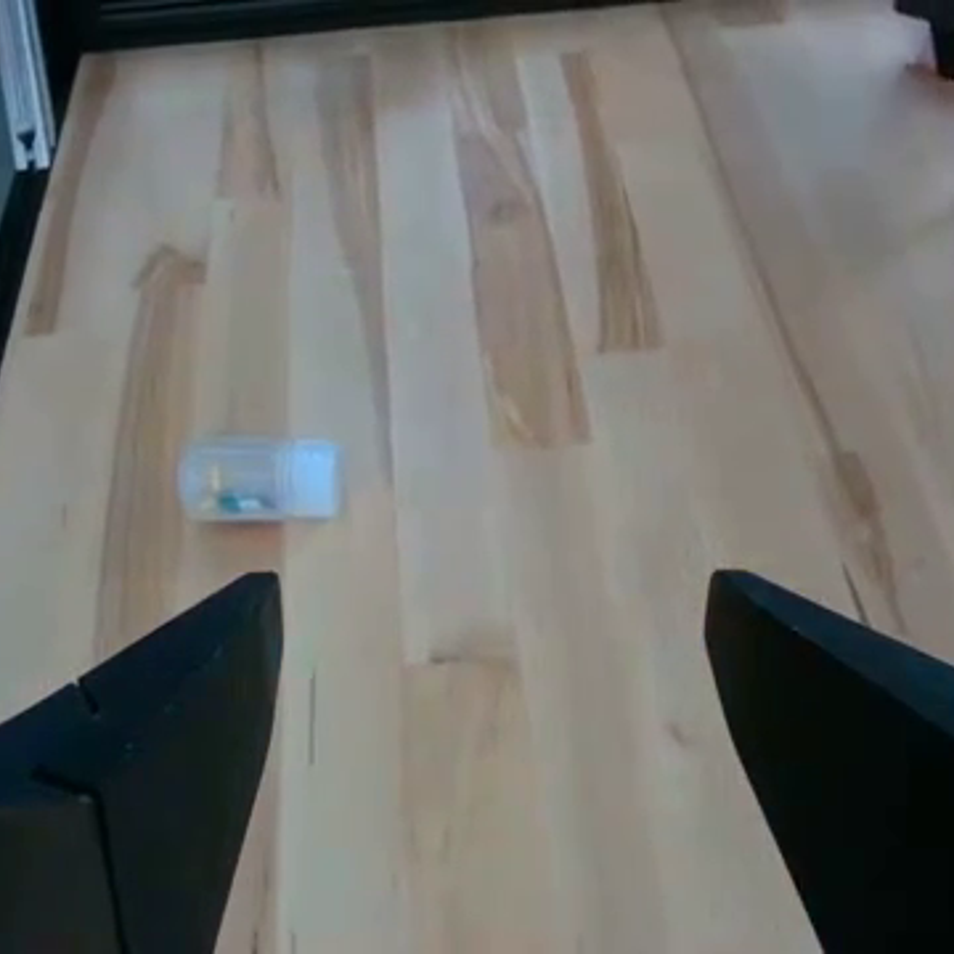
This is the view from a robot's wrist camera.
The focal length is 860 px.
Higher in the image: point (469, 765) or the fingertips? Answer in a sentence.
In the image, the fingertips appear higher than point (469, 765).
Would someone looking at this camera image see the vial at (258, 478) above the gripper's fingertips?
Yes.
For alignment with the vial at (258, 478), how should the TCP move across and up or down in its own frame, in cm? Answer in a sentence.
Move the gripper 8.2 centimetres to the left and 6.8 centimetres down.
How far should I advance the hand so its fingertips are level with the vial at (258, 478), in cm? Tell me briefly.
About 22.6 centimetres, forward only.
